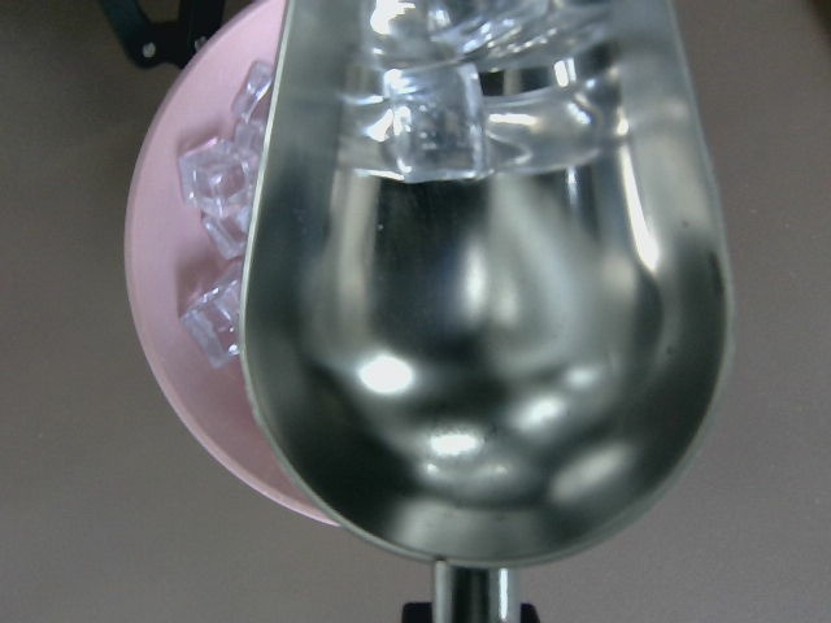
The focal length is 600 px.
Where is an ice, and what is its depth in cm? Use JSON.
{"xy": [436, 139], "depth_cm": 14.5}
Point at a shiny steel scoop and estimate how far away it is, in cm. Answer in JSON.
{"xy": [483, 360], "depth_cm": 14.0}
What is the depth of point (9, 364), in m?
0.291
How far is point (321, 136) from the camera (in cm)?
14.5
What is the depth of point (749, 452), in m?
0.276
